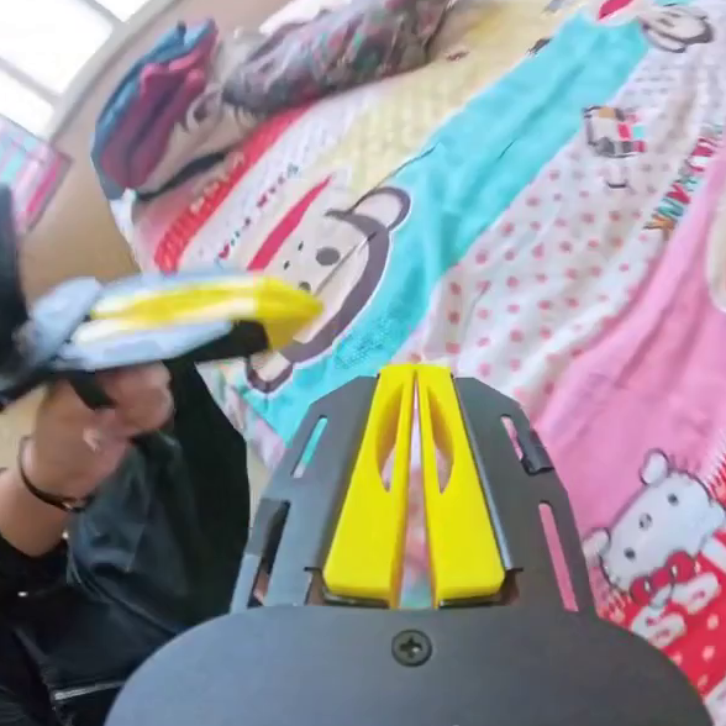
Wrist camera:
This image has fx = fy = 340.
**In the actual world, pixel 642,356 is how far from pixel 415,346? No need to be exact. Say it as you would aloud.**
Fifteen centimetres.

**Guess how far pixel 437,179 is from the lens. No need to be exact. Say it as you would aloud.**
Twenty-six centimetres.

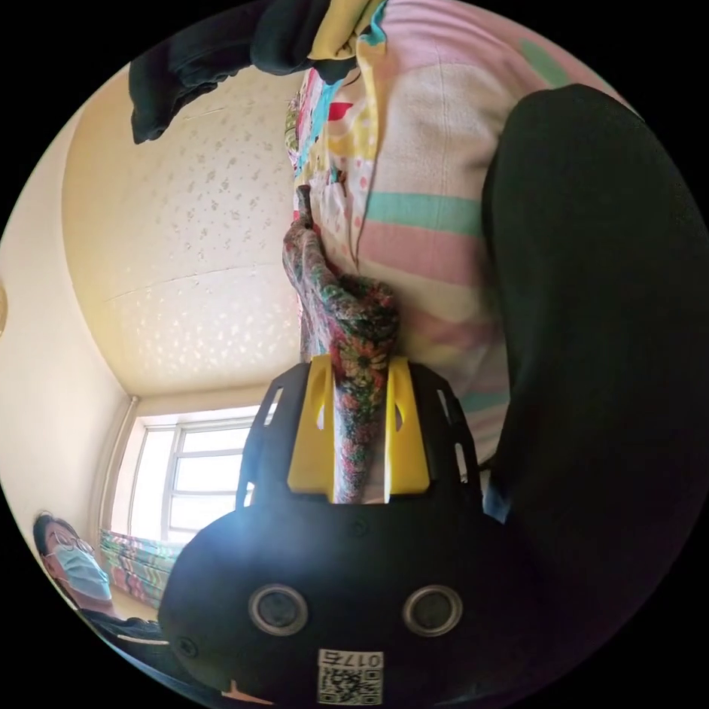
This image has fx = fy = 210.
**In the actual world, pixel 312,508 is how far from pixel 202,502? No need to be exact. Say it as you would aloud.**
Two hundred fifty centimetres.

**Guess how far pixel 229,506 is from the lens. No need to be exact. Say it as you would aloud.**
One hundred forty-nine centimetres.

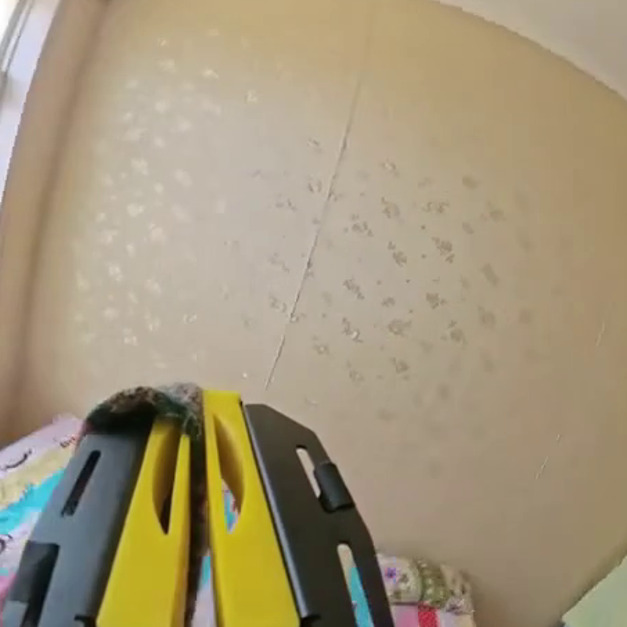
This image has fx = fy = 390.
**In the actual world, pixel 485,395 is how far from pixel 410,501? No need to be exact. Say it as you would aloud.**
Fifty-eight centimetres.

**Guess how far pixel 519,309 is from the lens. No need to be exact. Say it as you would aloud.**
One hundred fifty-nine centimetres.

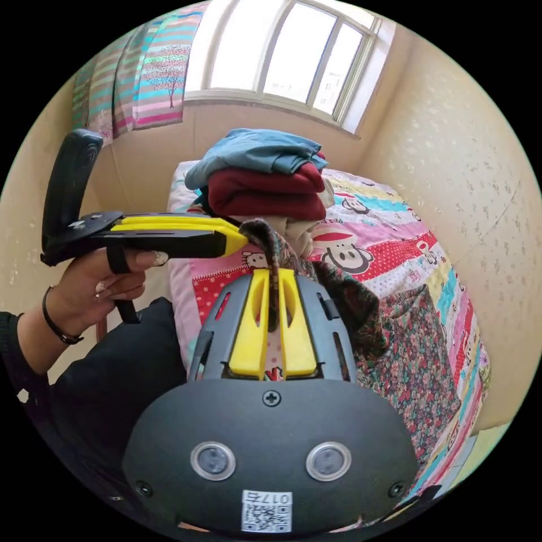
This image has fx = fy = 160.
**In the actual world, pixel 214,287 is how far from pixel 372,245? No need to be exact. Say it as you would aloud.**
Forty-three centimetres.

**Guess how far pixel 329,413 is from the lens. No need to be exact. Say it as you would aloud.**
Four centimetres.

